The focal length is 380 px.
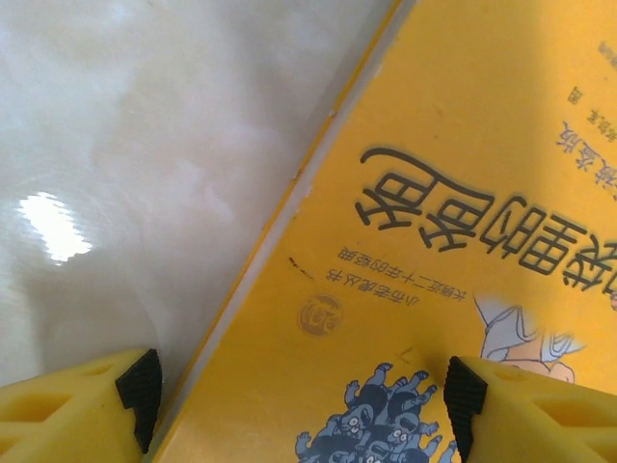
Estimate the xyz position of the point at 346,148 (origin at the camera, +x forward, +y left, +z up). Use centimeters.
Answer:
(7.8, -0.9, 1.8)

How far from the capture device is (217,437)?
8.4 centimetres

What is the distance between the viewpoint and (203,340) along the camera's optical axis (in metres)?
0.091

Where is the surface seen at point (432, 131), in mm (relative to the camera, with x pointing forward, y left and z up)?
(82, -28, 22)

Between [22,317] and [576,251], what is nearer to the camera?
[22,317]

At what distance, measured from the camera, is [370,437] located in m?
0.097

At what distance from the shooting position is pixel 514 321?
0.103 m

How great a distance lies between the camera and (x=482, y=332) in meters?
0.101

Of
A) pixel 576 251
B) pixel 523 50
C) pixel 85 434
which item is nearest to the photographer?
pixel 85 434

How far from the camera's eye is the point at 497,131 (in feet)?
0.285

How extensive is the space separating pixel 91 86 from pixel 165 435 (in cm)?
7.6

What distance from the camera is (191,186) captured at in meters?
0.084

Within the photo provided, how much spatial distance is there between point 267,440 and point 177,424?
21mm

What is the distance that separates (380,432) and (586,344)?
0.071m

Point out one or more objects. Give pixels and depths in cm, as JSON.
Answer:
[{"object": "cover", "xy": [405, 193], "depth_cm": 8.4}]

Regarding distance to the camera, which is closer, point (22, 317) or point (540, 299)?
point (22, 317)

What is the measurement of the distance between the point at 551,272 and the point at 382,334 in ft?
0.172

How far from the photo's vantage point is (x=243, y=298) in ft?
0.263
